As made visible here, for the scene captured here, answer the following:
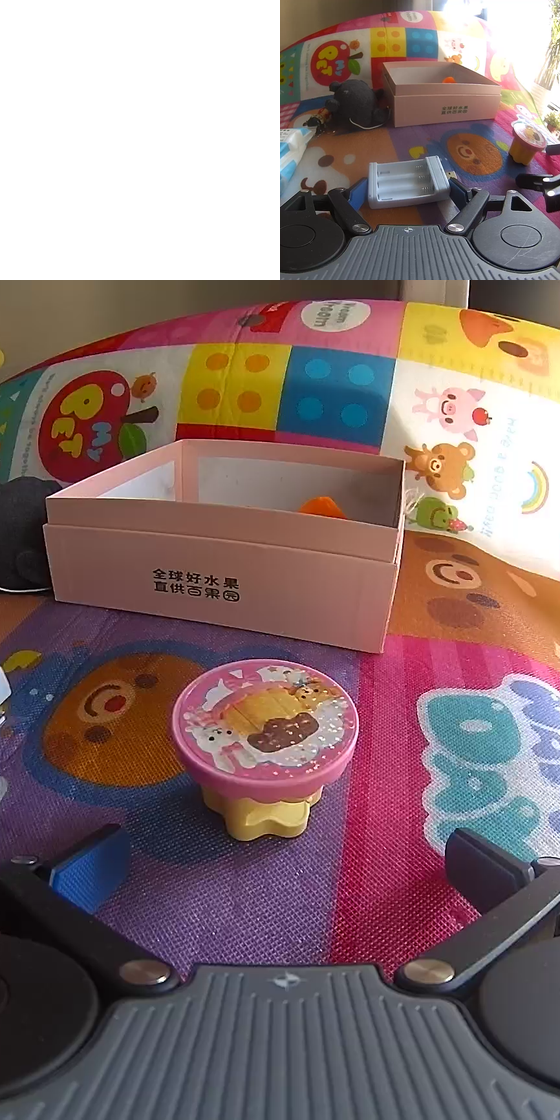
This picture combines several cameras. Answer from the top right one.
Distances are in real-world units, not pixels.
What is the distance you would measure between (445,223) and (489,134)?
172mm

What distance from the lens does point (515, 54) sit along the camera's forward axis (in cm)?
54.4

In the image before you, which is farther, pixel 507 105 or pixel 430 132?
pixel 507 105

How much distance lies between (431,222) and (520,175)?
0.12 metres

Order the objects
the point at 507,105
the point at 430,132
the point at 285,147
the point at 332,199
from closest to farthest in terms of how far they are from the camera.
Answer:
the point at 332,199 → the point at 285,147 → the point at 430,132 → the point at 507,105

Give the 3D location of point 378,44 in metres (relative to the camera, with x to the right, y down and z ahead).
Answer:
(-0.108, -0.255, 0.366)

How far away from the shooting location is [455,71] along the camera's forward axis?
1.307 ft

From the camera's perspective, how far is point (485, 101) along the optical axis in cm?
26.2

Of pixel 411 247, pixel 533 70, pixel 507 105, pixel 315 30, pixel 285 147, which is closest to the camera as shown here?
pixel 411 247

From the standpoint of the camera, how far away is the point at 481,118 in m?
0.28

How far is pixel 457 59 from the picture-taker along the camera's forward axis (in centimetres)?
46.5

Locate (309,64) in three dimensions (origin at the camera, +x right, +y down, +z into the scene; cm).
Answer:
(-28.5, -20.0, 31.4)

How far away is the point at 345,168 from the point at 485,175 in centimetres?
16.7

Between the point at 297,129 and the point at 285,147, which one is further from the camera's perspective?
the point at 297,129

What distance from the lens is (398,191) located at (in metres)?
0.14

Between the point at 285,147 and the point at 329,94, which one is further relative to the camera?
the point at 329,94

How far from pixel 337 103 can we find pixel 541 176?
0.863 feet

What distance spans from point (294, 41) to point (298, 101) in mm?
939

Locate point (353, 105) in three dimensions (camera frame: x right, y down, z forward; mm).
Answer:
(-89, -48, 201)

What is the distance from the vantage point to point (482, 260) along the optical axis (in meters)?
0.04

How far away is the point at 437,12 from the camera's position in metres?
0.43

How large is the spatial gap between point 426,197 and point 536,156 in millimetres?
201

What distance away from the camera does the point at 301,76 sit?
0.31 meters
